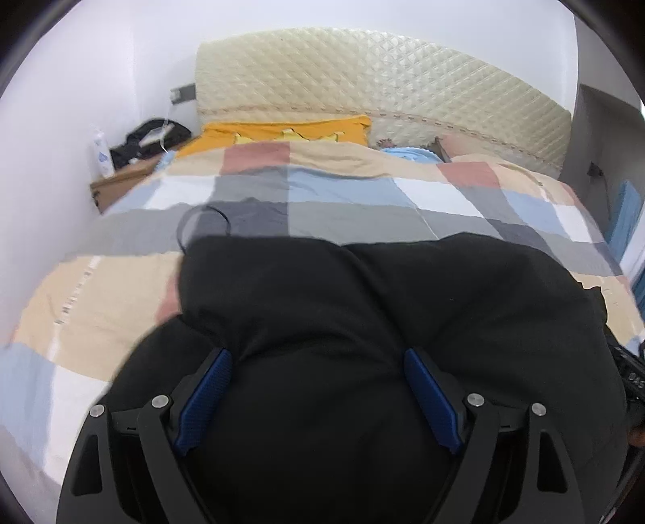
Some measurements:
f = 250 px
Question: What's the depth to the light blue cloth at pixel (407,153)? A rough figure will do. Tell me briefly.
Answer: Approximately 74 cm.

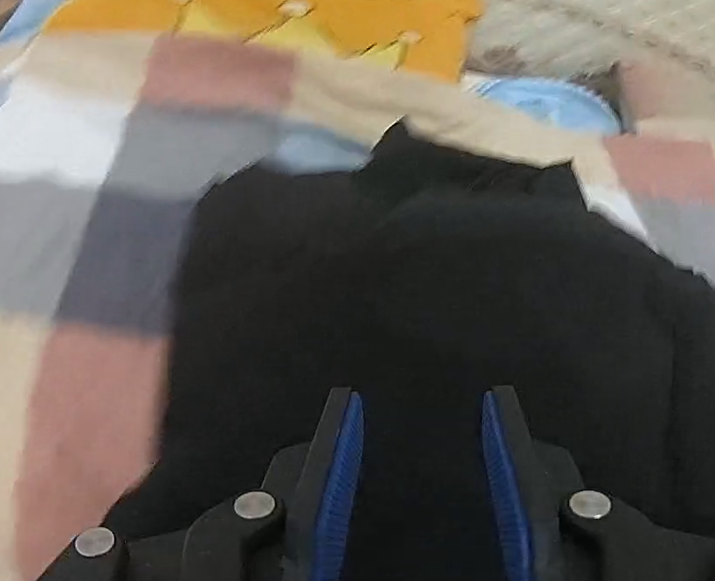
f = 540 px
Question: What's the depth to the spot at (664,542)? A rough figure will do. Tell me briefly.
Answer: Approximately 6 cm.

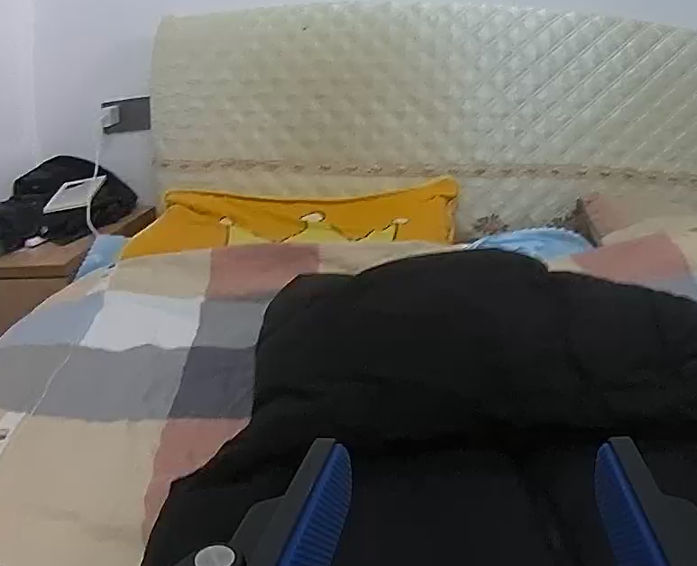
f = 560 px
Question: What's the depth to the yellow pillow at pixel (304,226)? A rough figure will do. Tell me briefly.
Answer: Approximately 101 cm.

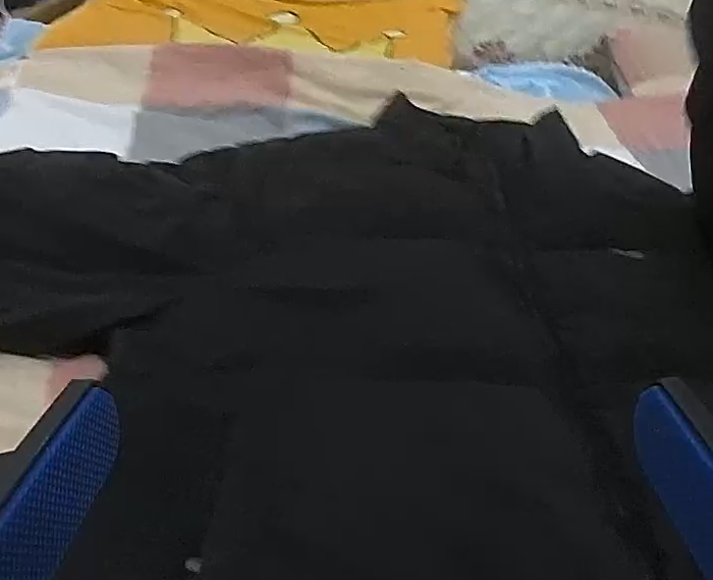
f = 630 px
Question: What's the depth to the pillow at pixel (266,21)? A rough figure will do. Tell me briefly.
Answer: Approximately 84 cm.

